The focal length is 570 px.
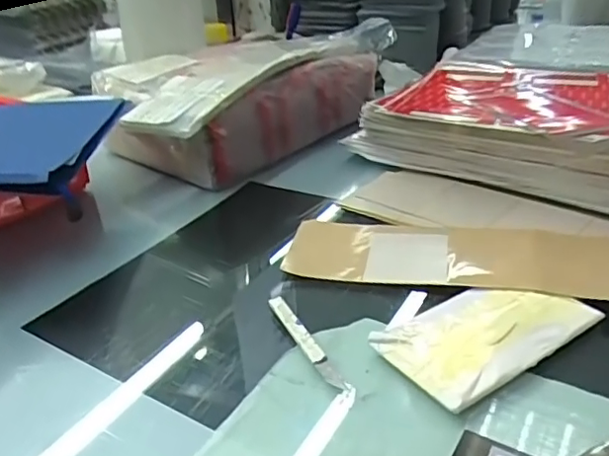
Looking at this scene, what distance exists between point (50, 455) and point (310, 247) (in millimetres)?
942

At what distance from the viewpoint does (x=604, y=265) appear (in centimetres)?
46.8

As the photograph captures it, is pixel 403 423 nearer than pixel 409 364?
Yes

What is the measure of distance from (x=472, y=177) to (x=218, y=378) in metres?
1.09

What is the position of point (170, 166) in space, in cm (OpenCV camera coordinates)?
(-15.6, -7.2, 66.5)

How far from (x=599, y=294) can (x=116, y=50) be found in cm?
85.3

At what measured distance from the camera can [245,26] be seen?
1.11m

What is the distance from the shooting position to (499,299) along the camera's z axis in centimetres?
41.9

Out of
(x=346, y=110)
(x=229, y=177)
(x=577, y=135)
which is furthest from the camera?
(x=346, y=110)

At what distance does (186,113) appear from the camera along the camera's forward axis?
0.58 m

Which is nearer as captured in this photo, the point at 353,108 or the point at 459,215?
the point at 459,215

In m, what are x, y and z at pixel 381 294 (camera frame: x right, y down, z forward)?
(0.060, 0.053, 0.452)

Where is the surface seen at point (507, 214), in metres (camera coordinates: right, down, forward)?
(0.197, -0.013, 0.556)

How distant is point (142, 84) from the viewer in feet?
2.31

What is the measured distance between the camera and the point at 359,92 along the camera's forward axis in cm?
78.0

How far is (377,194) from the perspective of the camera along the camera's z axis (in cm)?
58.4

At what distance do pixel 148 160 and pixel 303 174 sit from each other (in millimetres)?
188

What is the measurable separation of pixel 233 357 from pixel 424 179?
1030 millimetres

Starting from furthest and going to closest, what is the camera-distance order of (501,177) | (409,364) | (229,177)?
(229,177), (501,177), (409,364)

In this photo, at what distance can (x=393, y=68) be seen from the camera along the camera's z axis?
906 mm

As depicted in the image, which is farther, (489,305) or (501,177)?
(501,177)

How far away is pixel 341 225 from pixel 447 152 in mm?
149

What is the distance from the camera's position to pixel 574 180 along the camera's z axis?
53.5 centimetres
